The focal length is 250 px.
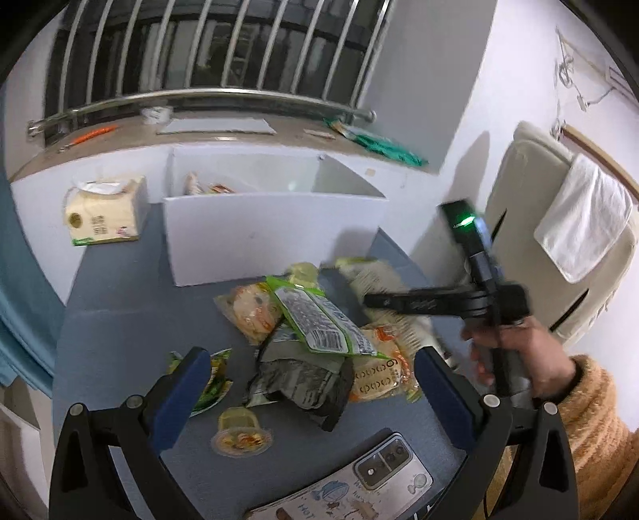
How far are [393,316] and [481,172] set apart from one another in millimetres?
850

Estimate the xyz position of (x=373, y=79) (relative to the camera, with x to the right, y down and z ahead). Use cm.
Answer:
(25.3, -85.4, 79.2)

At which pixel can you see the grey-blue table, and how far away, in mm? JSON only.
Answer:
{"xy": [119, 303], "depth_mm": 220}

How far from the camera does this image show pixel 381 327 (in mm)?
234

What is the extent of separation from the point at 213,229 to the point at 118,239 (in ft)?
0.67

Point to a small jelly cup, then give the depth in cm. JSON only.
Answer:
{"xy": [239, 433], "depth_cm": 14.9}

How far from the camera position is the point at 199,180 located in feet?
1.19

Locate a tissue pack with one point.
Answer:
(104, 211)

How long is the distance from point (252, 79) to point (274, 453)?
962 millimetres

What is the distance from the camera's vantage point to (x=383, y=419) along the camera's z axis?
207 millimetres

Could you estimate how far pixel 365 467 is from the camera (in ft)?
0.53

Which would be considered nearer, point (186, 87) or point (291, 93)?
point (186, 87)

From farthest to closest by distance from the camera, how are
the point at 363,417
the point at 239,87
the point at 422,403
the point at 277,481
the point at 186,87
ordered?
1. the point at 239,87
2. the point at 186,87
3. the point at 422,403
4. the point at 363,417
5. the point at 277,481

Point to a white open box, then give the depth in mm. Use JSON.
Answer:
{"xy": [271, 228], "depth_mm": 266}

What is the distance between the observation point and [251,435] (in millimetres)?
150

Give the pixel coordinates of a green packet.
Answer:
(211, 379)

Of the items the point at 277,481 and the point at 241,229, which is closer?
the point at 277,481

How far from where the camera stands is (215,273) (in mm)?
274

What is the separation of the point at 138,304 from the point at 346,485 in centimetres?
28.0

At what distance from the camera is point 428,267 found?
40.37 inches

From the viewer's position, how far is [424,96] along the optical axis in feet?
1.99

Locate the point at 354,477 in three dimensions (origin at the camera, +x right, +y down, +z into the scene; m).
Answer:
(0.033, 0.167, 0.152)

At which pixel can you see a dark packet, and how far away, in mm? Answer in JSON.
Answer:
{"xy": [300, 379], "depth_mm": 177}
